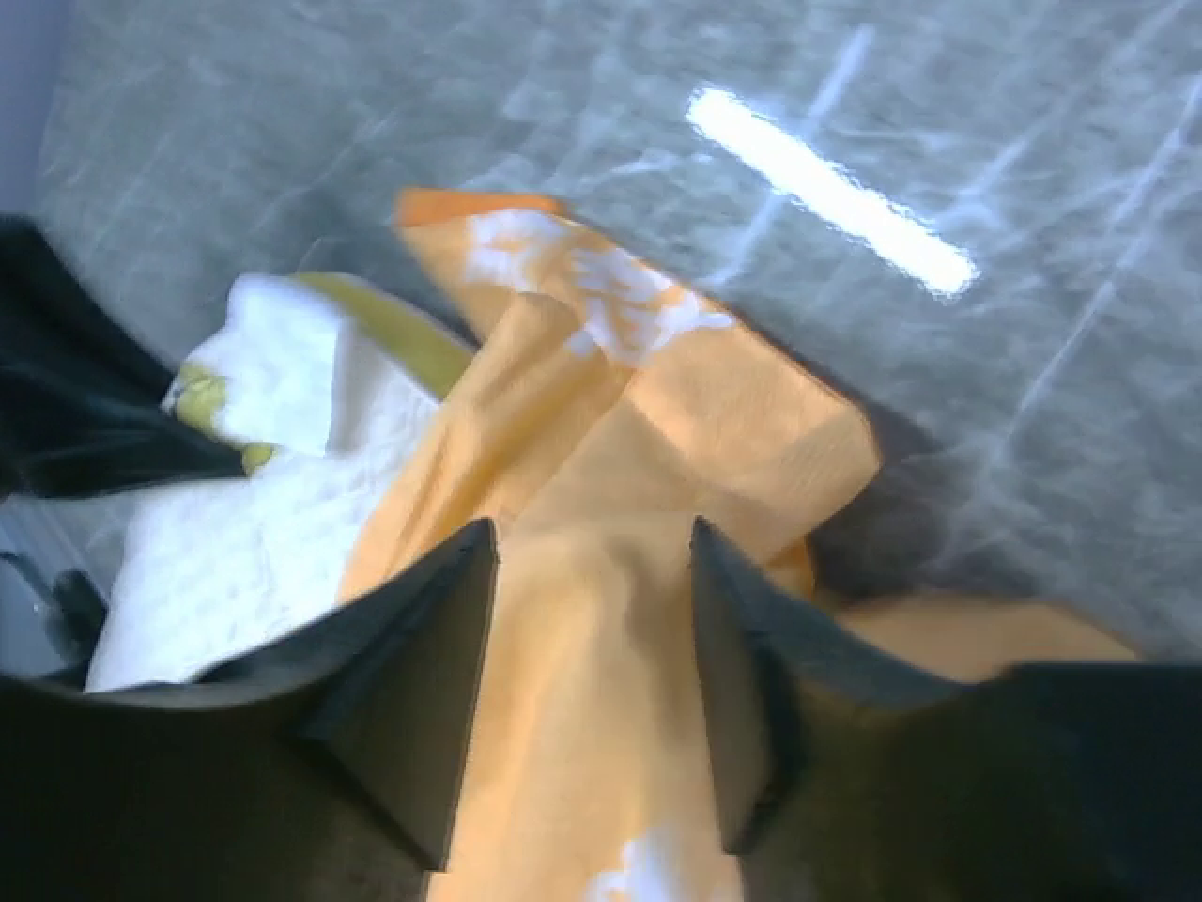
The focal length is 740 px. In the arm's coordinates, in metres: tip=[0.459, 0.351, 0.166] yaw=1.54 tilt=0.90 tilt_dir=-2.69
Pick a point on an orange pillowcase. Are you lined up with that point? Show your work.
Orange pillowcase: at (620, 433)
Going straight down, the gripper lands at: (740, 484)
Offset right in the image: about -0.039 m
Offset up in the image: about 0.013 m
Image right, in the arm's axes = (cos(yaw), sin(yaw)) = (cos(1.54), sin(1.54)) = (0.031, 1.000)
Image up, in the arm's axes = (-sin(yaw), cos(yaw)) = (-1.000, 0.031)
Move = offset right * image right + offset up * image up = -0.039 * (0.031, 1.000) + 0.013 * (-1.000, 0.031) = (-0.014, -0.039) m
Goal = tip + move = (0.459, 0.351) + (-0.014, -0.039) = (0.445, 0.312) m
Distance to move = sqrt((-0.014)^2 + (-0.039)^2) = 0.041 m
Lined up (within 0.02 m)? 0.041 >= 0.02, so no
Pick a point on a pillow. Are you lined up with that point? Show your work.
Pillow: at (246, 528)
Going straight down, the gripper lands at: (740, 484)
Offset right in the image: about -0.209 m
Offset up in the image: about -0.033 m
Image right, in the arm's axes = (cos(yaw), sin(yaw)) = (cos(1.54), sin(1.54)) = (0.031, 1.000)
Image up, in the arm's axes = (-sin(yaw), cos(yaw)) = (-1.000, 0.031)
Move = offset right * image right + offset up * image up = -0.209 * (0.031, 1.000) + (-0.033) * (-1.000, 0.031) = (0.027, -0.210) m
Goal = tip + move = (0.459, 0.351) + (0.027, -0.210) = (0.486, 0.141) m
Distance to move = sqrt(0.027^2 + (-0.210)^2) = 0.212 m
Lined up (within 0.02 m)? 0.212 >= 0.02, so no
